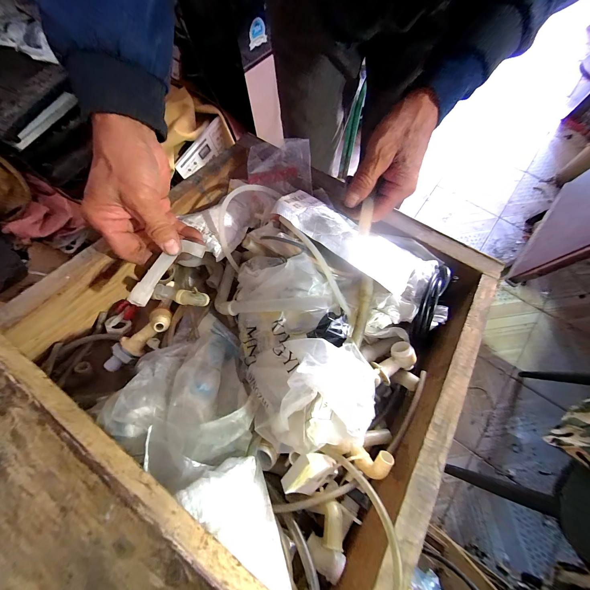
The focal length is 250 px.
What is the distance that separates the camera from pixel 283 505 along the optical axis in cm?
23.9

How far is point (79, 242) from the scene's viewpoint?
97.3cm

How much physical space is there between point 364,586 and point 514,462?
100.4cm

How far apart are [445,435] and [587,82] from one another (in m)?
2.226

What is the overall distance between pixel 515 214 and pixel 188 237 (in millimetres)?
1396

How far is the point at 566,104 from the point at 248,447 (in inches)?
87.58

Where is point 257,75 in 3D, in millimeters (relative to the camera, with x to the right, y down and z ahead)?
(-142, -828, 945)

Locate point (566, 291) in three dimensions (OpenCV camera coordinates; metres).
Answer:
(1.016, -0.011, 0.939)

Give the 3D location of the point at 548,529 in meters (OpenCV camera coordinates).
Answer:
(0.761, 0.706, 0.753)

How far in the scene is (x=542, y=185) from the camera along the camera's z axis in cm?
114.5

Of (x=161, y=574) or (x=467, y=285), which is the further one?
(x=467, y=285)

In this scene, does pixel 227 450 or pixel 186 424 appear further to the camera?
pixel 227 450

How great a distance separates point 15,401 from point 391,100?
60.7 centimetres

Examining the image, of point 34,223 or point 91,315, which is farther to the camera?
point 34,223

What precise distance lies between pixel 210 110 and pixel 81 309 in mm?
783

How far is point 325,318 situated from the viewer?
0.278m

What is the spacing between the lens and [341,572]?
0.218 m

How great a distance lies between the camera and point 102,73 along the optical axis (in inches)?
8.25

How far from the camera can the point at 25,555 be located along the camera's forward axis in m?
0.131

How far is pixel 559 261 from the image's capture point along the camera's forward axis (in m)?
0.687

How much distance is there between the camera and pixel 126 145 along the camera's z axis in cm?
22.1

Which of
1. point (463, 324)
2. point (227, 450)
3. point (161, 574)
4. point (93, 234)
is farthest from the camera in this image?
point (93, 234)

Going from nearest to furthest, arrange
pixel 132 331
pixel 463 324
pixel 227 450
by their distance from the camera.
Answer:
pixel 227 450, pixel 463 324, pixel 132 331
